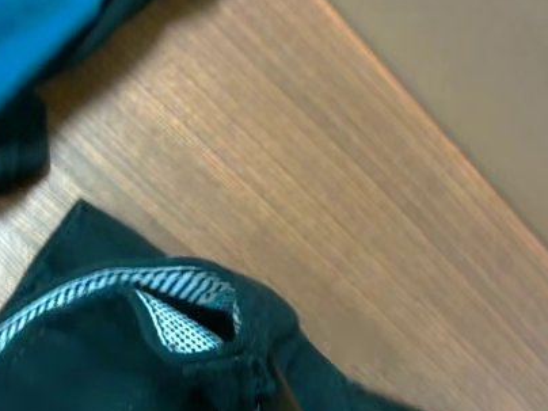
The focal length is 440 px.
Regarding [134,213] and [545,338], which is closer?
[134,213]

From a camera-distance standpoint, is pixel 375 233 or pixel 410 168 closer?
pixel 375 233

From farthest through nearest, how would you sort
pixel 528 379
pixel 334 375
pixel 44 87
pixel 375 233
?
pixel 528 379, pixel 375 233, pixel 334 375, pixel 44 87

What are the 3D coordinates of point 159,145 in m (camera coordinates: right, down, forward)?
(-0.062, -0.032, 0.235)

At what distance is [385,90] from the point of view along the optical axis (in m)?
0.35

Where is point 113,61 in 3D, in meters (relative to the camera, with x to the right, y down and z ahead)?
(-0.089, -0.079, 0.239)

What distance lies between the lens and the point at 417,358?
271 mm

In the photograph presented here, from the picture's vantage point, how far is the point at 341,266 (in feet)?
0.88

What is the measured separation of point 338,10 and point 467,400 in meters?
0.29

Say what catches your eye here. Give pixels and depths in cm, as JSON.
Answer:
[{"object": "waistband", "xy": [22, 322], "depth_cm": 16.5}]

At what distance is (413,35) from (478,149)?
0.10m

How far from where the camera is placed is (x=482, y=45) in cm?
30.4

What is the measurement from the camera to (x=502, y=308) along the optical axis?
12.87 inches

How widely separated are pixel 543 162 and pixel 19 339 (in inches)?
13.82

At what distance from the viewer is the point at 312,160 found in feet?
0.94

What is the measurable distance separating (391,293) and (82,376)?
0.19 m

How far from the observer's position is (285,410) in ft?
0.22

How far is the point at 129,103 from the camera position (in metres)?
0.23
